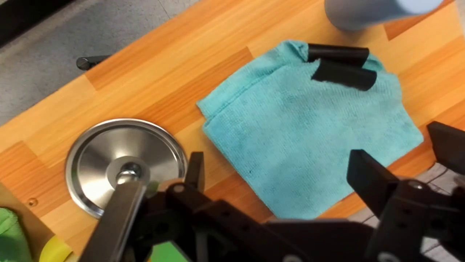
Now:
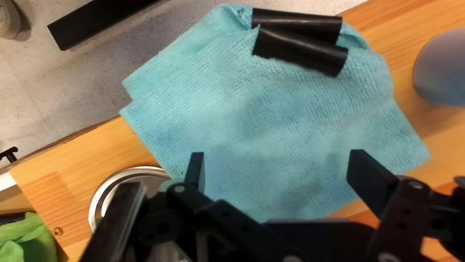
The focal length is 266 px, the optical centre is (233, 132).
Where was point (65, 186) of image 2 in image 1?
[33, 155]
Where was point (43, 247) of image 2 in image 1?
[13, 241]
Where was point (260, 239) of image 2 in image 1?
on the gripper
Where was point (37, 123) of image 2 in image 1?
out of view
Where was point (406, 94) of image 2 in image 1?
[326, 25]
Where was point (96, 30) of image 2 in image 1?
[25, 26]
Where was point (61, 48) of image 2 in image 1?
out of view
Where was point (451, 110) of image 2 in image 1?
[360, 34]
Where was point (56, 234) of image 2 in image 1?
[30, 205]
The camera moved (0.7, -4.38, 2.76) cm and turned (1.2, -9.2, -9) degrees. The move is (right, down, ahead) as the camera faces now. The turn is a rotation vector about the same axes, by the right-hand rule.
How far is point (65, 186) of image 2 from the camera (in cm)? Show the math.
Same point in image 1: (33, 155)
Lens distortion: small
Corrected for the turn = (33, 155) rotated by (-1.2, 9.2, 9) degrees = (91, 133)
Disparity in y = 133 - 186 = -53 px
Pixels from centre = 133 - 132 = 1 px
Depth = (focal length * move down - pixels from centre * move ahead) / disparity = (266 * (-4.38) - 1 * 2.76) / (-53) = (-1165.08 - 2.76) / (-53) = -1167.84 / (-53) = 22.0 cm
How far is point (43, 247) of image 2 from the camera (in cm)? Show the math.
Same point in image 1: (13, 241)
Lens distortion: small
Corrected for the turn = (13, 241) rotated by (-1.2, 9.2, 9) degrees = (63, 206)
Disparity in y = 206 - 247 = -41 px
Pixels from centre = 206 - 132 = 74 px
Depth = (focal length * move down - pixels from centre * move ahead) / disparity = (266 * (-4.38) - 74 * 2.76) / (-41) = (-1165.08 - 204.24) / (-41) = -1369.32 / (-41) = 33.4 cm
